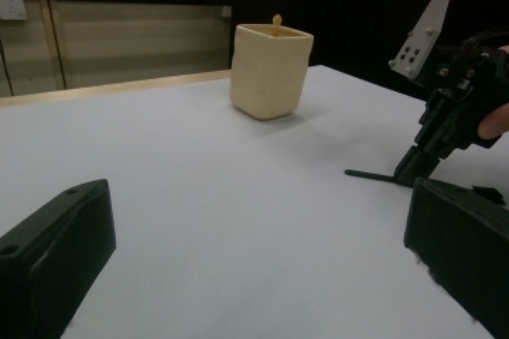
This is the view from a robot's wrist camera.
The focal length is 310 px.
Input: Would you mind estimating how wide the cream square cup is?
A) 841 millimetres
B) 199 millimetres
C) 409 millimetres
D) 97 millimetres
Output: D)
Input: The cream square cup is how far from the camera?
A) 634 millimetres
B) 373 millimetres
Output: B)
